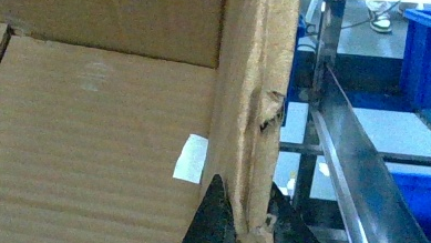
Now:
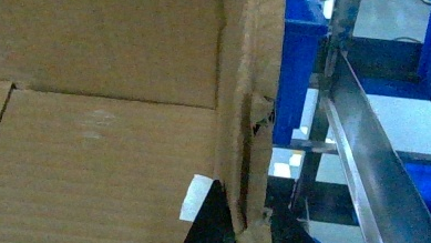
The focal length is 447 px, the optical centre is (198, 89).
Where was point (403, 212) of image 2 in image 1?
[371, 182]
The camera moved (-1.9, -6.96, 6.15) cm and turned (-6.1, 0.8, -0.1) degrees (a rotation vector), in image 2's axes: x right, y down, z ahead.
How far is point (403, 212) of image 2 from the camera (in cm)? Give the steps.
In image 1: (371, 182)
Lens distortion: small
Corrected for the turn = (371, 182) rotated by (6.1, -0.8, 0.1) degrees = (361, 133)
Disparity in y = 133 - 212 = -79 px
Pixels from centre = 133 - 89 = 44 px
Depth = (focal length × move down - pixels from centre × move ahead) / disparity = (447 × (-6.96) - 44 × 6.15) / (-79) = (-3111.12 - 270.6) / (-79) = -3381.72 / (-79) = 42.8 cm
